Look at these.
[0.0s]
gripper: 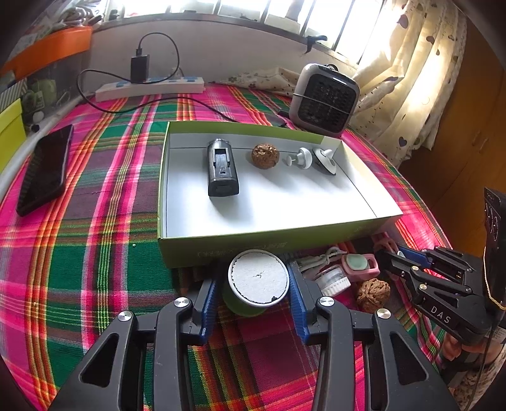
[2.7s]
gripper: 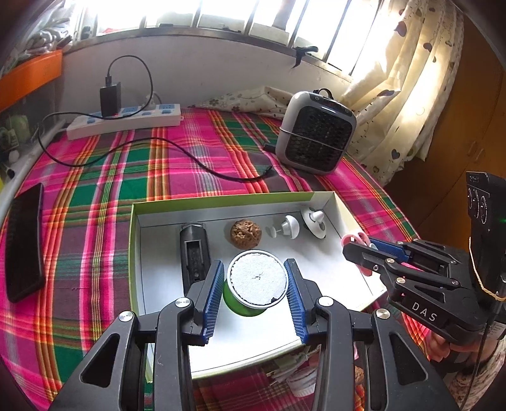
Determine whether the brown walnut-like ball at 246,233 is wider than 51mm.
No

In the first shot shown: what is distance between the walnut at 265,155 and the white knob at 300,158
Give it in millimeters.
Approximately 50mm.

